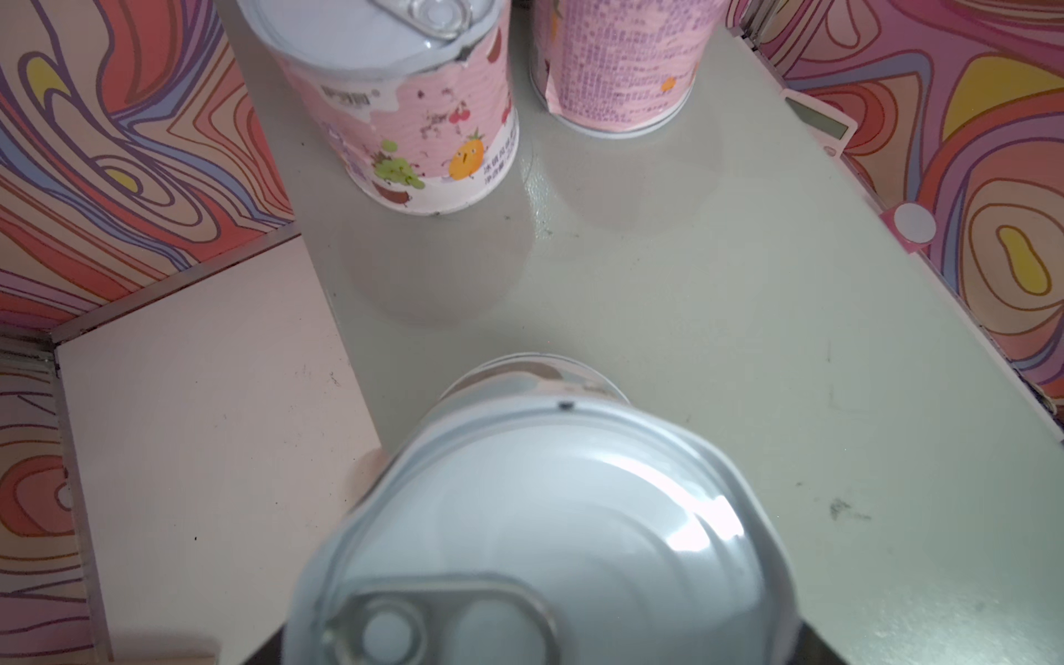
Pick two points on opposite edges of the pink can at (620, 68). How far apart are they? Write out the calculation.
Actual span ≈ 6.5 cm
Opposite edges: (531, 68), (696, 68)
Span in pixels = 696 − 531 = 165 px
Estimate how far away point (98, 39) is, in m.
0.32
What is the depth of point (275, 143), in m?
0.16
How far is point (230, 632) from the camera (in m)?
0.41
